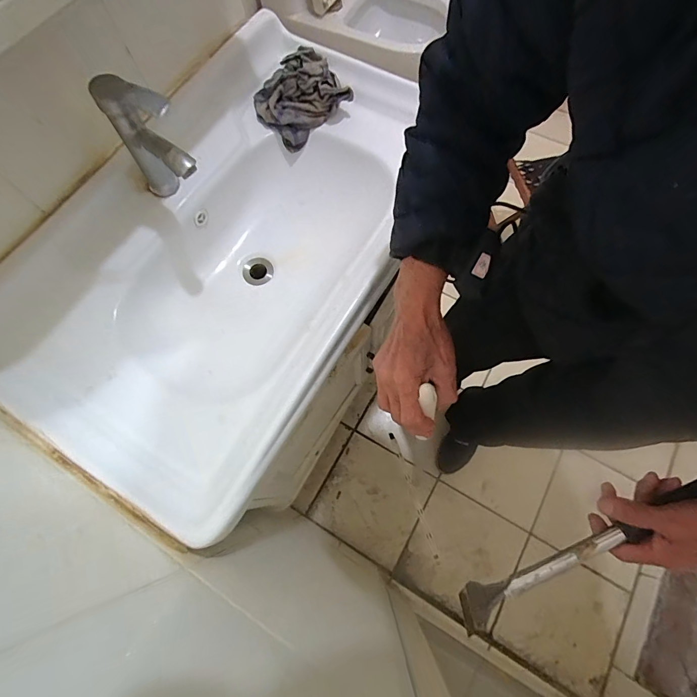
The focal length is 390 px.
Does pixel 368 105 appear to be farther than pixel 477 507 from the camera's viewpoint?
No

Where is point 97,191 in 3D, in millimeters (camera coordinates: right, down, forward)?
(-376, -236, 577)

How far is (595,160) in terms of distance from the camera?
0.766ft

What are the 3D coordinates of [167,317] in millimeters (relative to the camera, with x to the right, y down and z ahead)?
(-300, -51, 641)

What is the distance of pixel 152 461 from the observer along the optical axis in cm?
49.3

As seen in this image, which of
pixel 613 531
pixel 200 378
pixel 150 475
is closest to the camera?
pixel 613 531

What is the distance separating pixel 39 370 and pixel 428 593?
1.083 metres

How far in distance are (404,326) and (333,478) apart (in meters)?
0.909

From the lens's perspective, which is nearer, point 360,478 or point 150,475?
point 150,475

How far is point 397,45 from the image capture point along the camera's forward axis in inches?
60.64

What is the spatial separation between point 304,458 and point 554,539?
2.619 ft

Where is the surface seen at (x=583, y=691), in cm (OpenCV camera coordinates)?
(61.8, 90.3, 101.5)

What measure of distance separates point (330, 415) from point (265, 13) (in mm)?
804

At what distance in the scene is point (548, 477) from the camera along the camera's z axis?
1.169 m

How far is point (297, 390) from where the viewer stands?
1.651ft

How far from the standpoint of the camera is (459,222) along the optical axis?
0.387 metres

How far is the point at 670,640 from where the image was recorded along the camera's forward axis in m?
0.981

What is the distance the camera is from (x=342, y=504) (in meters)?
1.174

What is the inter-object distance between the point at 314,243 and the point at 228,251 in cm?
17.4

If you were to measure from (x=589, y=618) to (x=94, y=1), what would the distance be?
1590 mm

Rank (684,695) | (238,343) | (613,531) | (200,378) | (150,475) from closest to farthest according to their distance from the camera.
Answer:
(613,531)
(150,475)
(200,378)
(238,343)
(684,695)

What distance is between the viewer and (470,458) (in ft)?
3.990

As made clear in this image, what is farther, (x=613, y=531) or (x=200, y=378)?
(x=200, y=378)
